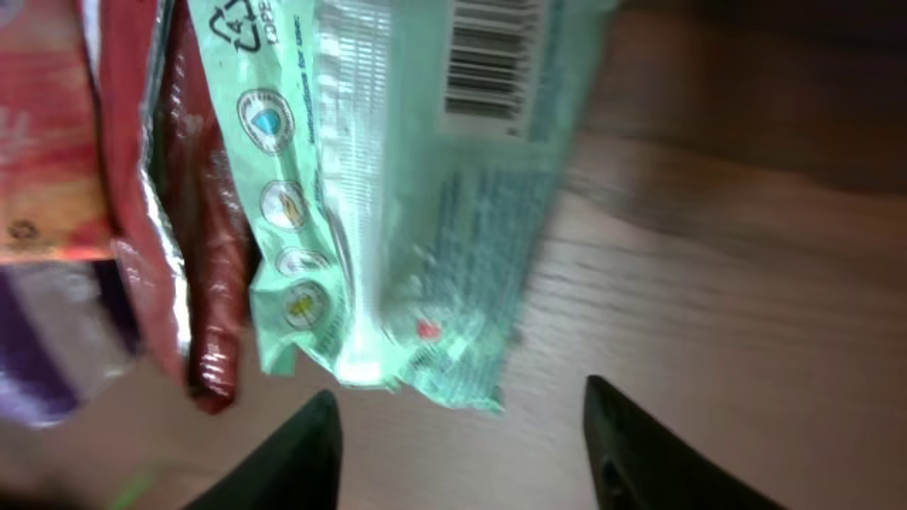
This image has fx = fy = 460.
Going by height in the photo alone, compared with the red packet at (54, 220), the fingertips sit lower.
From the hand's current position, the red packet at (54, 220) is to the left.
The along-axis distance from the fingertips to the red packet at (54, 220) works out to 1 in.
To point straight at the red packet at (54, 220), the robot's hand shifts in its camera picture up.
